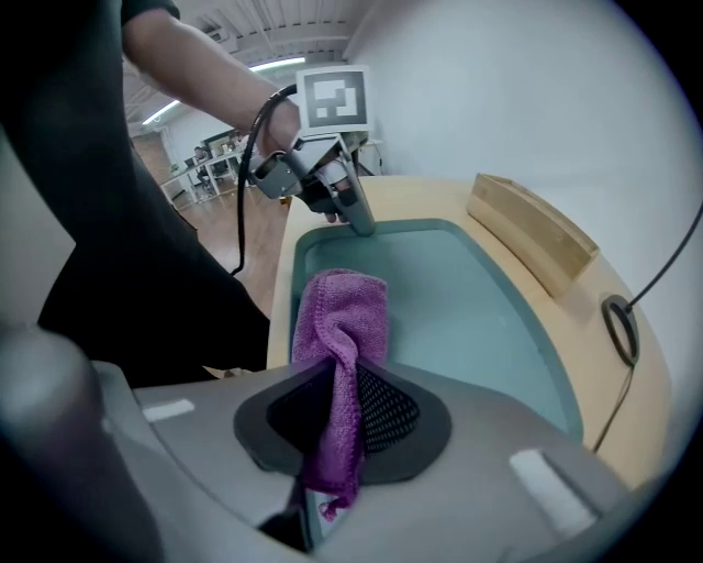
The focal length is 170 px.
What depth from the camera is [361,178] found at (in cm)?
40.8

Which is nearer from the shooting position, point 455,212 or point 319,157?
point 319,157

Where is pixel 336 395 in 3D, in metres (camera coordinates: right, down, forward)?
(-0.009, 0.080, 0.098)

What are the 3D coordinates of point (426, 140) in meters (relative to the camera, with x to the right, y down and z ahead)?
(0.614, -1.092, 1.022)

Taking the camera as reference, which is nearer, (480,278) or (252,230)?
(480,278)

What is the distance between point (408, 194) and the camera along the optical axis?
0.340 meters

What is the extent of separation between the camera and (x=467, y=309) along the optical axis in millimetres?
145

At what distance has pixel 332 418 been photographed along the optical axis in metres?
0.095

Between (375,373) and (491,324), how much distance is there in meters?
0.136

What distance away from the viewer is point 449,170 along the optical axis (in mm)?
921

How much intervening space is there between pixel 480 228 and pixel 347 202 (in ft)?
0.820

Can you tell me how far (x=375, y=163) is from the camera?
2173 millimetres

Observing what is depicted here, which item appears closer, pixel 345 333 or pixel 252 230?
pixel 345 333

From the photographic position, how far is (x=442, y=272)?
0.179 m

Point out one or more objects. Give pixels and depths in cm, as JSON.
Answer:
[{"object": "cloth", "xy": [346, 320], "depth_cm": 11.5}]

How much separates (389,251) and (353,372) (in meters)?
0.150

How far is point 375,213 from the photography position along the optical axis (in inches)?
11.09

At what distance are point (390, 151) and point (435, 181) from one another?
5.789 feet
